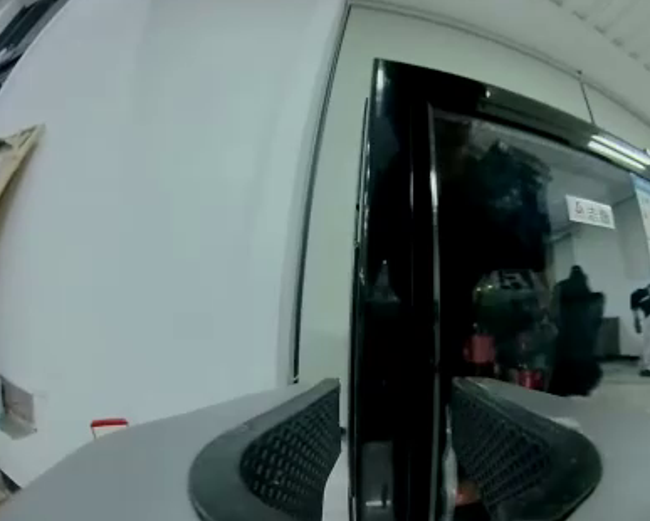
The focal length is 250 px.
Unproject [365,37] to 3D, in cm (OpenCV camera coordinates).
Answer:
(14.5, -117.9, 107.9)

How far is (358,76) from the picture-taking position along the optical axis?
1.02 m

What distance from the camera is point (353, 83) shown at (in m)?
1.01

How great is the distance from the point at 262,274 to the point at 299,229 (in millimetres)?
213

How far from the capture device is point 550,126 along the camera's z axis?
11.9 centimetres

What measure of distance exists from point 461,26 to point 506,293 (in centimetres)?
197.3

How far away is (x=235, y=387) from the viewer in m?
0.65

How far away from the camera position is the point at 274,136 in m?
0.77

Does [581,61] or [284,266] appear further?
[581,61]

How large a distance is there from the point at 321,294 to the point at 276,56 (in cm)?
92.4

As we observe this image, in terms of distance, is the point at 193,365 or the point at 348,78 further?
the point at 348,78

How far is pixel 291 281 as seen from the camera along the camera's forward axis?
770 millimetres

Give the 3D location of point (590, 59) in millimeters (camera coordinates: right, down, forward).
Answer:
(1889, -1596, 923)

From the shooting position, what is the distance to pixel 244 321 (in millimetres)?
674

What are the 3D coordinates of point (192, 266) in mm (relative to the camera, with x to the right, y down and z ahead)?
(-375, 17, 712)

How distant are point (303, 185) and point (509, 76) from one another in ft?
4.74

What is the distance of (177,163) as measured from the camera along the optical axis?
775 mm

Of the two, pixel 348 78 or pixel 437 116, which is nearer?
pixel 437 116

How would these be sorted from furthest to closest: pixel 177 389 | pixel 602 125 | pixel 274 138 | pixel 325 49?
pixel 602 125, pixel 325 49, pixel 274 138, pixel 177 389

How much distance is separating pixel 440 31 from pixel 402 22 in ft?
0.82

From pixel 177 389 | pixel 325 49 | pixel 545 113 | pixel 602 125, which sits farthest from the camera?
pixel 602 125

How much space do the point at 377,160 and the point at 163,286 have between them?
76.9cm

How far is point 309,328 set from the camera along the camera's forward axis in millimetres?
808
